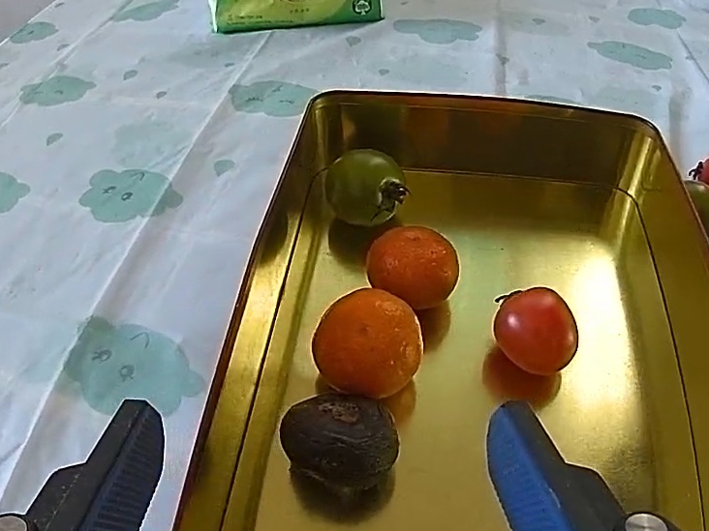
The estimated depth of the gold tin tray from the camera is 29.4 centimetres.
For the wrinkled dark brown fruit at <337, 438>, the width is 3.8 centimetres.
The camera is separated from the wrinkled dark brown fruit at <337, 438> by 17.9 centimetres.
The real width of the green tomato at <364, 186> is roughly 3.7 centimetres.
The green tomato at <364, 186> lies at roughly 26.7 centimetres from the camera.
